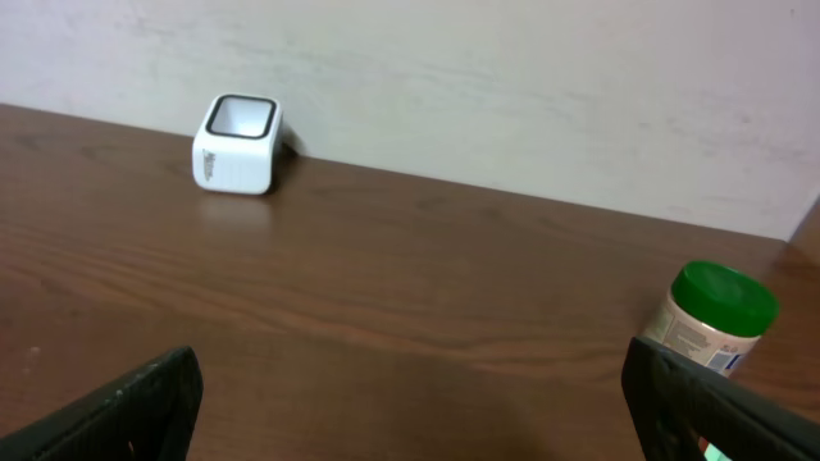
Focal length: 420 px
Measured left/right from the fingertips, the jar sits 22.7 cm right.
